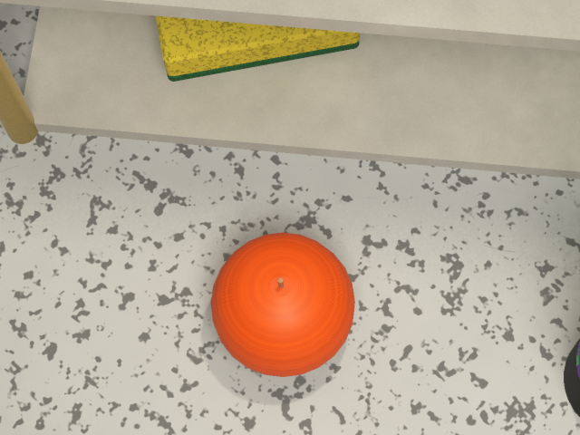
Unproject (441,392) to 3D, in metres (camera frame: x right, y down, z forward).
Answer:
(0.081, 0.093, 0.731)

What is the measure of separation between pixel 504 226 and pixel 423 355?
8.7cm

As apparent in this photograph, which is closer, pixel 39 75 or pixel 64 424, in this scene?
pixel 64 424

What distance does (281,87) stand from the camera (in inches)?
30.68

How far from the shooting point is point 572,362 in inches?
27.87

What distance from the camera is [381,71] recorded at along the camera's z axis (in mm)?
781

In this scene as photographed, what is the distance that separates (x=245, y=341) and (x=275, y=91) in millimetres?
163

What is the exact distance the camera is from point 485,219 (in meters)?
0.762

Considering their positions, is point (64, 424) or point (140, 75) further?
point (140, 75)

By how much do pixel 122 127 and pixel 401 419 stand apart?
225 mm

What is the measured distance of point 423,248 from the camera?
758 millimetres

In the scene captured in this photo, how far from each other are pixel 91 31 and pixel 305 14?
8.43 inches

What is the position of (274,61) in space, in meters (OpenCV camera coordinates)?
(-0.009, -0.089, 0.780)

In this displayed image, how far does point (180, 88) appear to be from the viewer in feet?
2.561

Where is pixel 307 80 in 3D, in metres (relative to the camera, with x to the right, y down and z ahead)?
(0.010, -0.078, 0.780)

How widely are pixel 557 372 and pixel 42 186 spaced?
0.994ft

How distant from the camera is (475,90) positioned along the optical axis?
0.776 metres

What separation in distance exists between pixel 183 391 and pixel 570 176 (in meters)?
0.245

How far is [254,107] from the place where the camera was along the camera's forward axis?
776 mm

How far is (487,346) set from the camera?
739mm
